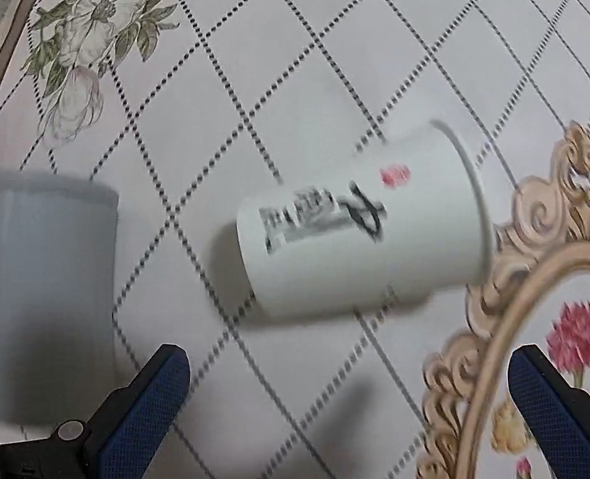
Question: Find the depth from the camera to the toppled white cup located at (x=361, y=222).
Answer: 13 cm

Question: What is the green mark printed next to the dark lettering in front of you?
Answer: The mark is pinkish-red, not green.

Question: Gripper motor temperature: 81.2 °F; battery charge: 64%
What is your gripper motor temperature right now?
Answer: 81.2 °F

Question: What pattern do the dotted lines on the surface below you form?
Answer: A diamond lattice

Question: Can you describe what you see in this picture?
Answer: I see a white paper cup with dark writing lying on its side on a patterned floral tablecloth, with another pale cup-like object at the left and dark blue gripper fingers at the bottom corners.

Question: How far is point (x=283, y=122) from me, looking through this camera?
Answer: 20 cm

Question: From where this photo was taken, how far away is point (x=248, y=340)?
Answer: 19 cm

